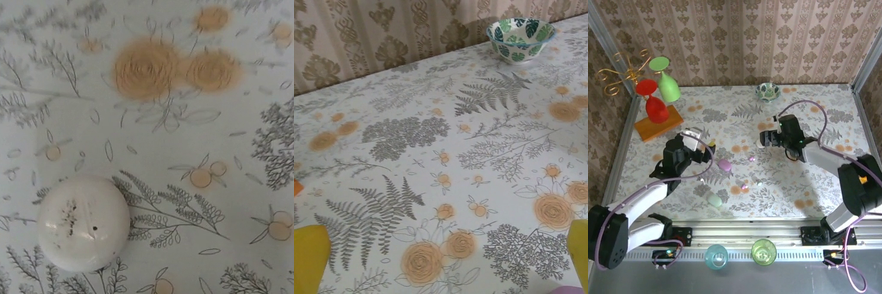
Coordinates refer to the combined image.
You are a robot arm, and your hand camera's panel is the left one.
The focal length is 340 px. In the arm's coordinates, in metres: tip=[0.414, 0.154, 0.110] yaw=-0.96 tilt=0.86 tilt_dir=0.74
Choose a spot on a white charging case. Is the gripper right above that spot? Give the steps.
White charging case: at (84, 223)
Spot straight below the gripper: (171, 259)
Offset right in the picture: about -0.042 m
Offset up in the picture: about 0.017 m
Picture right, in the arm's axes = (cos(yaw), sin(yaw)) = (cos(-0.96), sin(-0.96)) = (0.574, -0.819)
Picture up, in the arm's axes = (-sin(yaw), cos(yaw)) = (0.819, 0.574)
Move = offset right * picture right + offset up * picture up = -0.042 * (0.574, -0.819) + 0.017 * (0.819, 0.574) = (-0.010, 0.044) m
New position = tip + move = (0.414, 0.154) + (-0.010, 0.044) = (0.404, 0.198) m
Distance to move = sqrt((-0.010)^2 + 0.044^2) = 0.045 m
Lined up (within 0.02 m)? 0.045 >= 0.02, so no
